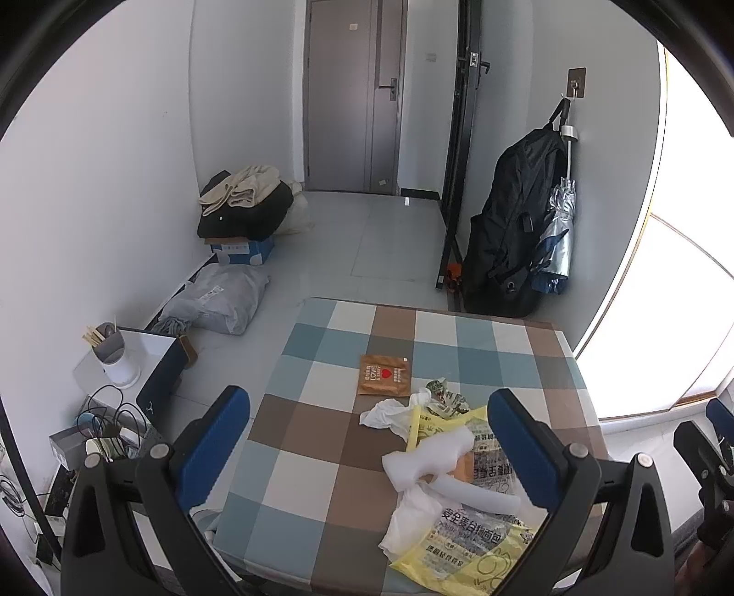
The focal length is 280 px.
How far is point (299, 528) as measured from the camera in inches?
7.82

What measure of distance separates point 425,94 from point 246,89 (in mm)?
1414

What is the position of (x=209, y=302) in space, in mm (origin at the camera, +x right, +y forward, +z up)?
(-558, 902, 37)

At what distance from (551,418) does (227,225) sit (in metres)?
1.257

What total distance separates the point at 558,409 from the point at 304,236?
1.594 meters

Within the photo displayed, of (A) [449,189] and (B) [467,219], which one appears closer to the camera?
(B) [467,219]

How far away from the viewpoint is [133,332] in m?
0.686

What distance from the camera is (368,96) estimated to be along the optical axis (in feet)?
6.071

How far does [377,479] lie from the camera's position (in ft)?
0.803

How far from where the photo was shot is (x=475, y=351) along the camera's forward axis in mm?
379

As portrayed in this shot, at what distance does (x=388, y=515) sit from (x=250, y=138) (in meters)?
1.924

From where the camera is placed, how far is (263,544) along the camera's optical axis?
179 mm

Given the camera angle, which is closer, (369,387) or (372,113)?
(369,387)

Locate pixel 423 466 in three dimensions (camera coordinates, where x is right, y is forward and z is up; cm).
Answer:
(5.3, 22.7, -14.1)

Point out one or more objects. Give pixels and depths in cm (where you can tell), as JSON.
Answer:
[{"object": "box", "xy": [258, 251], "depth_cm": 131.6}, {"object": "cup", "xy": [113, 355]}, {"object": "flat orange packet", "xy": [384, 374], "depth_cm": 34.2}, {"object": "grey parcel bag", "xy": [216, 297], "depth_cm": 91.5}, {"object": "black backpack", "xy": [509, 238], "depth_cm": 49.5}, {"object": "crinkled wrapper", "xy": [443, 397], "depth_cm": 30.9}]

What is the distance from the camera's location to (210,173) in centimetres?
116.0

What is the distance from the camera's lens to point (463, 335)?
402 millimetres

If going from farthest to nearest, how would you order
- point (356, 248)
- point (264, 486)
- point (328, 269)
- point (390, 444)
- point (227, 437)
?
point (356, 248), point (328, 269), point (390, 444), point (264, 486), point (227, 437)
